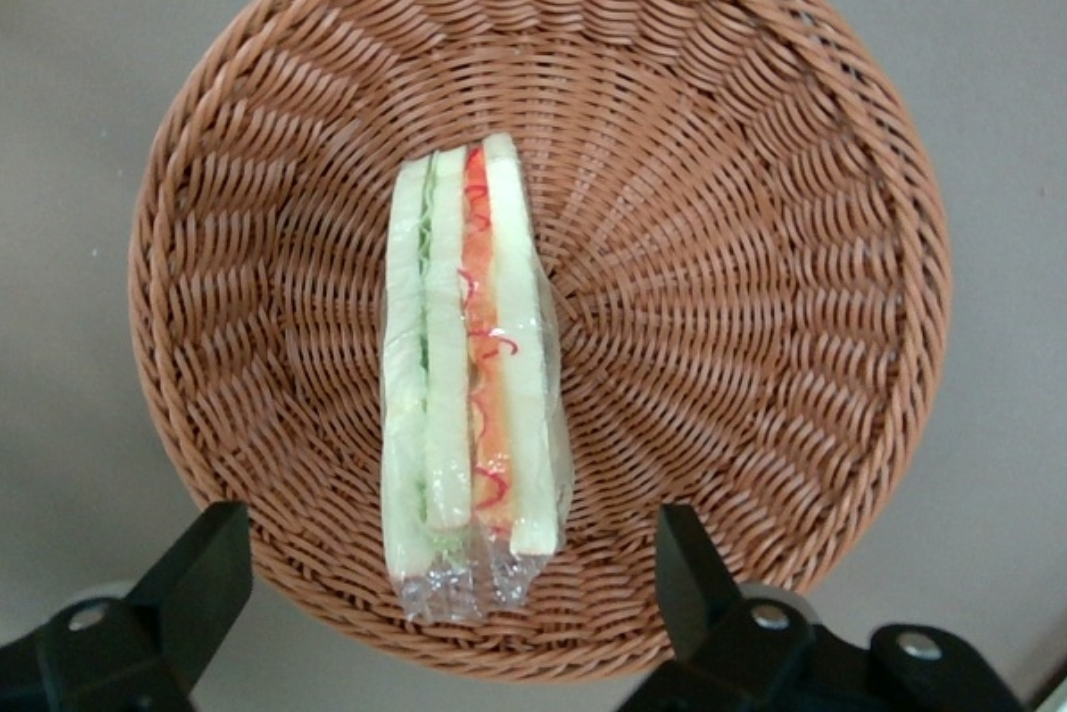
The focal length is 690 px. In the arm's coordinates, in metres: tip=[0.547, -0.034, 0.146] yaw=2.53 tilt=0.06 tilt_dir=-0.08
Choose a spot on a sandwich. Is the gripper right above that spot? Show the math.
Sandwich: at (470, 373)
Spot straight below the gripper: (471, 458)
Offset right in the image ≈ -0.002 m
Offset up in the image ≈ 0.018 m
Image right, in the arm's axes = (cos(yaw), sin(yaw)) = (cos(2.53), sin(2.53)) = (-0.819, 0.574)
Image up, in the arm's axes = (-sin(yaw), cos(yaw)) = (-0.574, -0.819)
Move = offset right × image right + offset up × image up = -0.002 × (-0.819, 0.574) + 0.018 × (-0.574, -0.819) = (-0.009, -0.016) m
Target = tip + move = (0.547, -0.034) + (-0.009, -0.016) = (0.538, -0.050) m
Distance to move = √((-0.009)² + (-0.016)²) = 0.018 m
Lined up (within 0.02 m)? 0.018 < 0.02, so yes
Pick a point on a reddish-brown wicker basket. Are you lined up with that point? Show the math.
Reddish-brown wicker basket: at (791, 179)
Spot straight below the gripper: (471, 458)
Offset right in the image ≈ 0.116 m
Offset up in the image ≈ 0.073 m
Image right, in the arm's axes = (cos(yaw), sin(yaw)) = (cos(2.53), sin(2.53)) = (-0.819, 0.574)
Image up, in the arm's axes = (-sin(yaw), cos(yaw)) = (-0.574, -0.819)
Move = offset right × image right + offset up × image up = 0.116 × (-0.819, 0.574) + 0.073 × (-0.574, -0.819) = (-0.137, 0.007) m
Target = tip + move = (0.547, -0.034) + (-0.137, 0.007) = (0.410, -0.027) m
Distance to move = √((-0.137)² + 0.007²) = 0.137 m
Lined up (within 0.02 m)? 0.137 ≥ 0.02, so no
